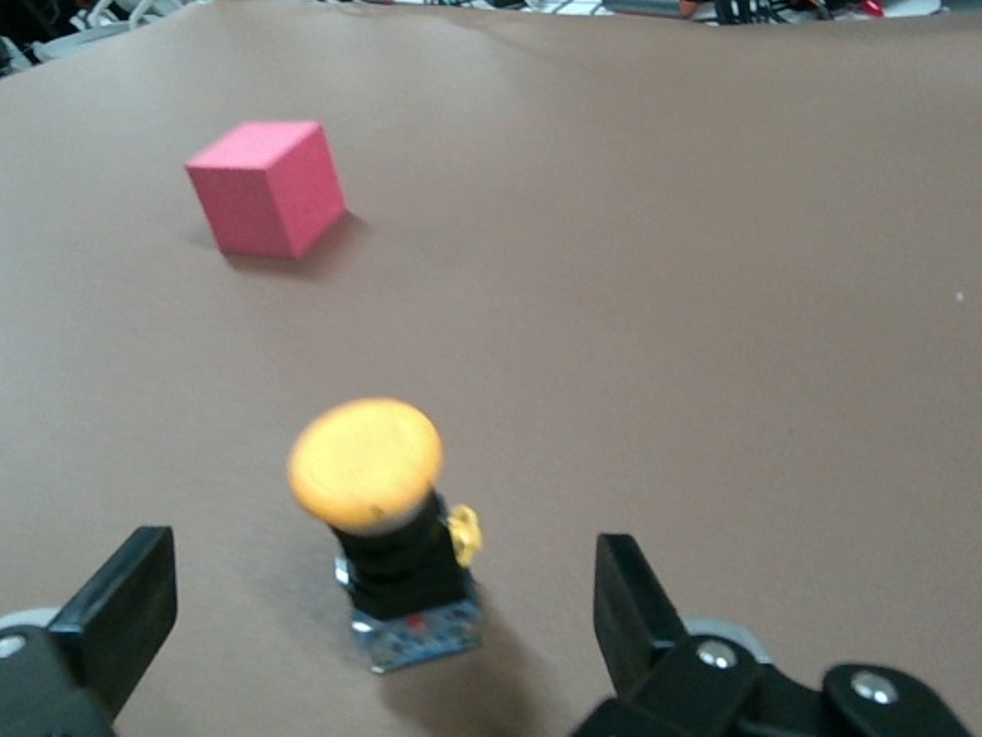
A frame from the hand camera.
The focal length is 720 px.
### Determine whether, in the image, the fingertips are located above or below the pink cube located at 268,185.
Below

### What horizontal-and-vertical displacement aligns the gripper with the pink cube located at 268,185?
Left 7.9 centimetres, up 10.6 centimetres

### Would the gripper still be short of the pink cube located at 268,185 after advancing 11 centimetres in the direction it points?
Yes

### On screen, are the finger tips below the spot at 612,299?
Yes

